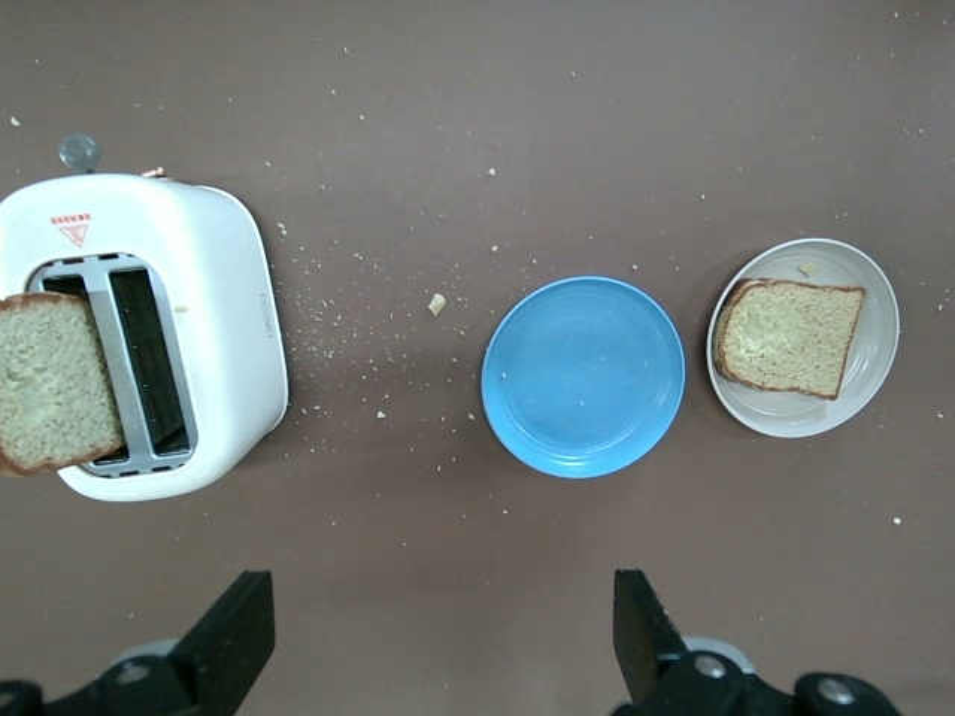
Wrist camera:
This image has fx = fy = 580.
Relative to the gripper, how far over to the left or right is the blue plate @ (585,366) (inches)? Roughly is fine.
4 in right.

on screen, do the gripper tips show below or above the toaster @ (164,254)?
Below.

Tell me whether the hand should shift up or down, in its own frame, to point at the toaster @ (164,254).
Up.

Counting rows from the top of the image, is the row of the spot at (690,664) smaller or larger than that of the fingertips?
Larger.

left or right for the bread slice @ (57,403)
Left.

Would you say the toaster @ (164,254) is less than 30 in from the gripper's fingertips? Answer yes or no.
Yes.

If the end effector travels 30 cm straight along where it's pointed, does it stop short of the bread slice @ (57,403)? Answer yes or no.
No.

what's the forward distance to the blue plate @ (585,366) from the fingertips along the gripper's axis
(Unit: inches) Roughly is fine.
16 in.

